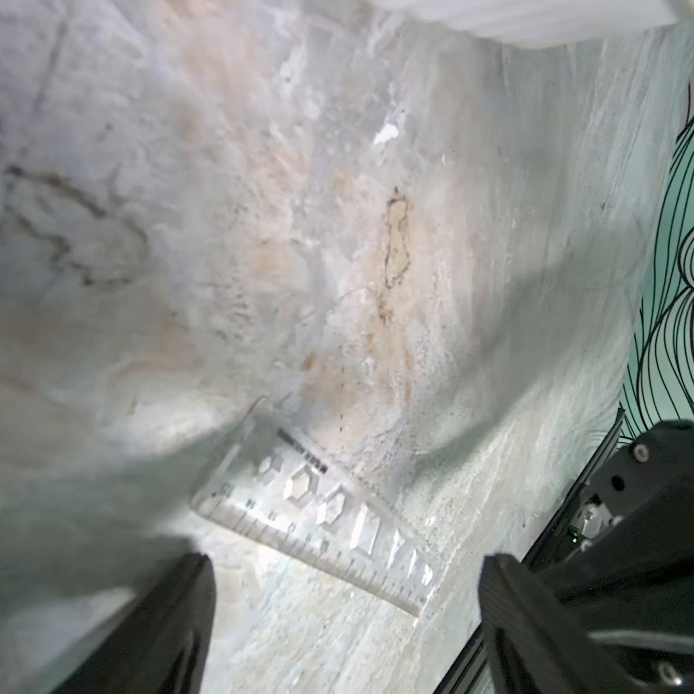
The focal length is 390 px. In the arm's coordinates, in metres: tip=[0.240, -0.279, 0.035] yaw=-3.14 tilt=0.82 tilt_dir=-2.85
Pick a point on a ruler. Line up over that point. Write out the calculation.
Ruler: pixel (279, 493)
Going straight down, the gripper lands at: (276, 518)
Error right in the picture ≈ 0.002 m
Error up in the picture ≈ 0.007 m
Picture right, in the arm's axes = (cos(yaw), sin(yaw)) = (cos(-3.14), sin(-3.14)) = (-1.000, -0.002)
Picture up, in the arm's axes = (-sin(yaw), cos(yaw)) = (0.002, -1.000)
Move = error right × picture right + error up × picture up = 0.002 × (-1.000, -0.002) + 0.007 × (0.002, -1.000) = (-0.002, -0.007) m
New position = tip + move = (0.240, -0.279) + (-0.002, -0.007) = (0.238, -0.286) m
Length of the move = √((-0.002)² + (-0.007)²) = 0.007 m
Lined up already (within 0.02 m)? 0.007 < 0.02, so yes
